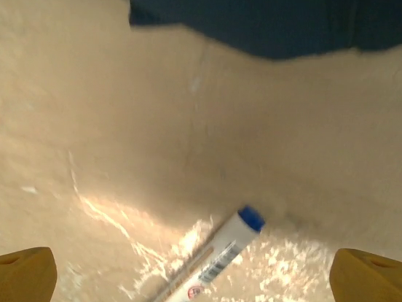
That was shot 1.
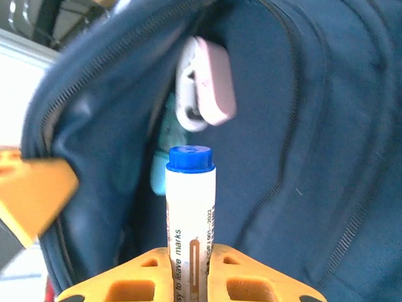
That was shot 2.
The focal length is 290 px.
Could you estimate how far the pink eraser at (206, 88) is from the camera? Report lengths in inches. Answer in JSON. {"value_in": 8.0}
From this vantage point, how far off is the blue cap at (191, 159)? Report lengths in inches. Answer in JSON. {"value_in": 3.0}
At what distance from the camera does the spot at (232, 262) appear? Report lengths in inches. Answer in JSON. {"value_in": 3.2}
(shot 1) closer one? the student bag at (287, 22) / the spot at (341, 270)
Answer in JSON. {"value": "spot at (341, 270)"}
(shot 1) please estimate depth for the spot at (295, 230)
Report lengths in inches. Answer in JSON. {"value_in": 5.3}
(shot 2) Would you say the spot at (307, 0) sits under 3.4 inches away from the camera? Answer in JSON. {"value": false}
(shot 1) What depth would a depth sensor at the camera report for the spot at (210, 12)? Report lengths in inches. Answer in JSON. {"value_in": 5.3}
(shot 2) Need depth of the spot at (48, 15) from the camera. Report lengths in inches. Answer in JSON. {"value_in": 94.0}
